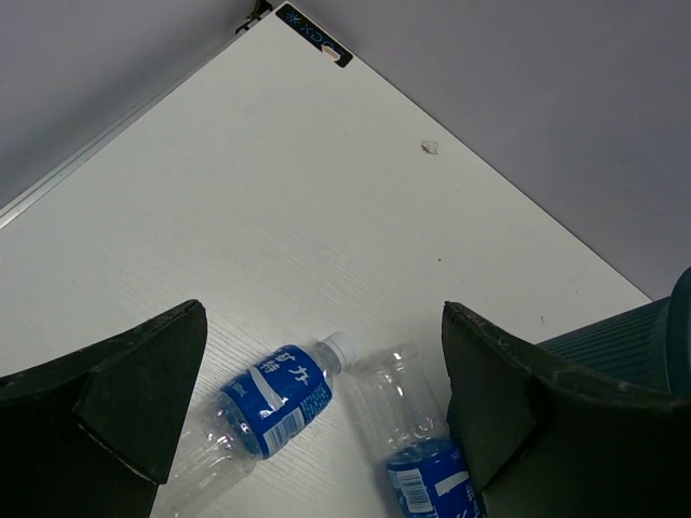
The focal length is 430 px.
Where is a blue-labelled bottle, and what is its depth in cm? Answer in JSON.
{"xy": [267, 404], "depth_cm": 30.2}
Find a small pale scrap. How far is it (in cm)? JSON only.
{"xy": [430, 146], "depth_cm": 56.6}
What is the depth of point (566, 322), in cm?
55.3
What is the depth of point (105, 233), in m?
0.361
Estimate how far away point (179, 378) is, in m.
0.124
